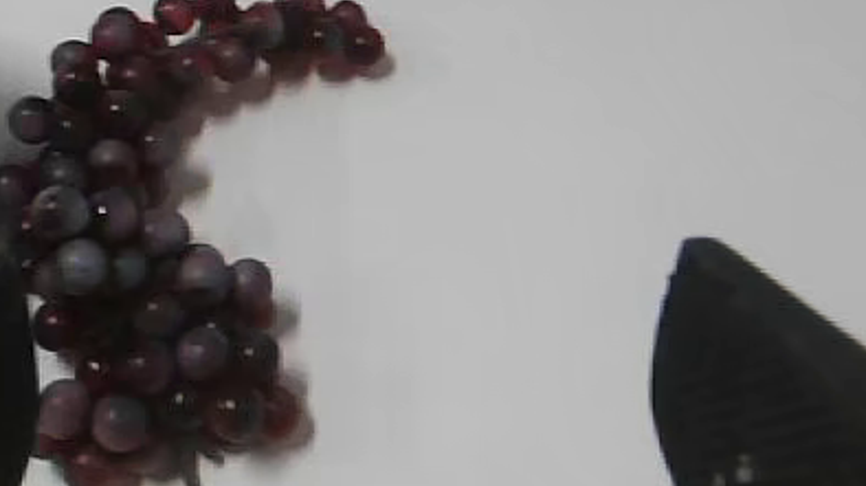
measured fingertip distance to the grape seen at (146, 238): 25.1 cm.
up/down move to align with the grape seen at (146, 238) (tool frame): Down by 11.5 cm.
